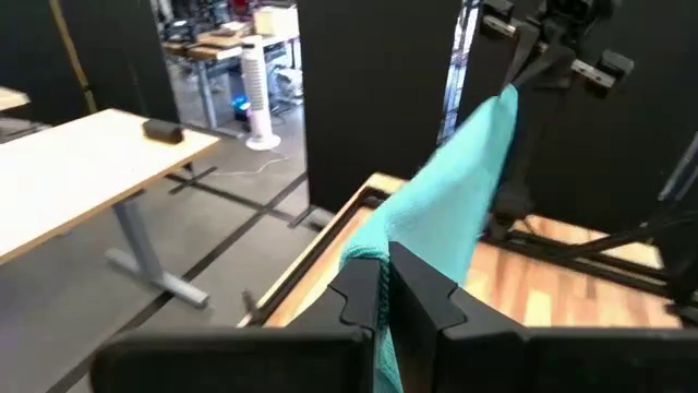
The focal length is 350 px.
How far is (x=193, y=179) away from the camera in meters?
2.97

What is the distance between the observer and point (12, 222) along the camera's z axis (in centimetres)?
105.2

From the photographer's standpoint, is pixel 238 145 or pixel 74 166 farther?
pixel 238 145

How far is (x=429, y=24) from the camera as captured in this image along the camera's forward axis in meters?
1.39

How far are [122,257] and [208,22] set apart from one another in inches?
103.41

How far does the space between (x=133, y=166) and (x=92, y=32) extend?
6.010 ft

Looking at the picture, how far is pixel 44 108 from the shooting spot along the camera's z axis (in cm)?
302.3

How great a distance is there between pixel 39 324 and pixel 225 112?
2825mm

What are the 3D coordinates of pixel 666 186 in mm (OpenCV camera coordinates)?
(1136, -50, 1260)

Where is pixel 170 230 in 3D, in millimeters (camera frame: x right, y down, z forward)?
(-1236, 210, 2395)

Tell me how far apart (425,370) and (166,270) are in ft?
7.69

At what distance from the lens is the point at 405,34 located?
1.47 metres

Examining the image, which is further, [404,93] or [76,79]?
[76,79]

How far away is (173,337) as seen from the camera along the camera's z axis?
0.114 feet

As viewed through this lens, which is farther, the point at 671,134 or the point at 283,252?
the point at 283,252

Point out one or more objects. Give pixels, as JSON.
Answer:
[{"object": "towel", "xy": [447, 197]}]

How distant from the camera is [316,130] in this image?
82.03 inches

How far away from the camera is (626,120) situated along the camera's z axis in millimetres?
1220
